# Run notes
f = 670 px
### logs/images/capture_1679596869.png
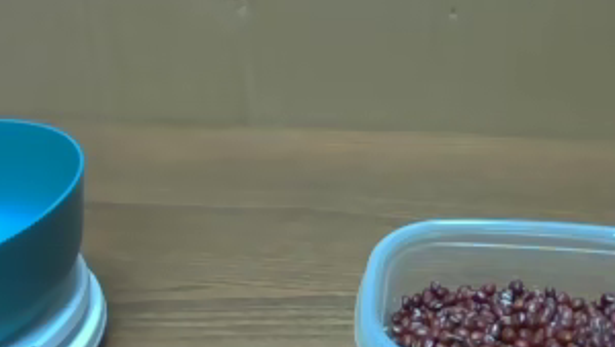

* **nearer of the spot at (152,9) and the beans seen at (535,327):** The beans seen at (535,327)
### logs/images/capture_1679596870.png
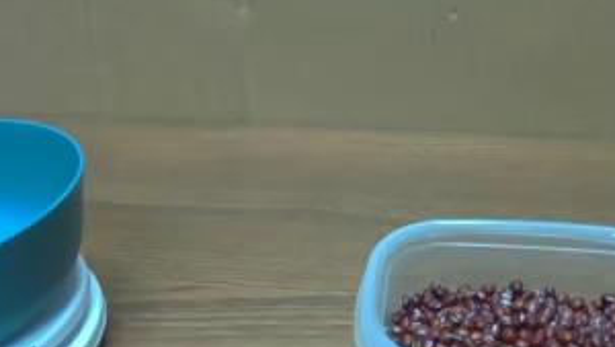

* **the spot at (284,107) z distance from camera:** 64.4 cm
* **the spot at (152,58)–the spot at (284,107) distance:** 13.3 cm
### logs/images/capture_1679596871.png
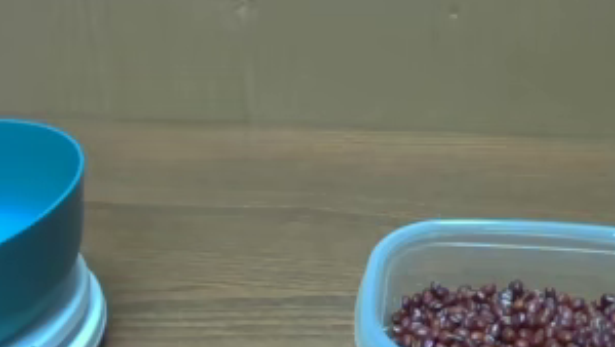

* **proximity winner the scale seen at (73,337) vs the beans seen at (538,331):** The beans
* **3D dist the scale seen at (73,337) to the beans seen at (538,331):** 23.2 cm
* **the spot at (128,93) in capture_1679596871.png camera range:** 66.9 cm
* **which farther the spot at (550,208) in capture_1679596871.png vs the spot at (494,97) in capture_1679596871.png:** The spot at (494,97) in capture_1679596871.png
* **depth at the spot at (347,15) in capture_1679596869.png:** 59.3 cm
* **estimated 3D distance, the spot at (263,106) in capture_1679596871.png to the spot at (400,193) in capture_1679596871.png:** 19.0 cm
